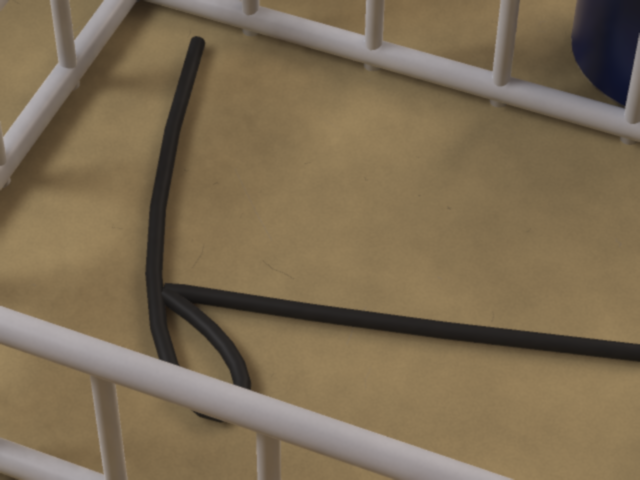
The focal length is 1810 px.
Operator: Give me the depth of pixel <361, 321>.
[A] 34.3 centimeters
[B] 148.2 centimeters
[C] 91.0 centimeters
[D] 55.9 centimeters
Robot: [D] 55.9 centimeters
Operator: Does pixel <163, 201> fall at a range of less than 40 centimeters from the camera?
[A] Yes
[B] No
Robot: [B] No
Operator: Checking: how far is pixel <244, 30> from my camera right now?
[A] 107.6 centimeters
[B] 65.0 centimeters
[C] 39.2 centimeters
[D] 23.7 centimeters
Robot: [B] 65.0 centimeters
Operator: Which is the more faraway one, pixel <155, 360> or pixel <154, 347>?
[A] pixel <154, 347>
[B] pixel <155, 360>
Robot: [A] pixel <154, 347>
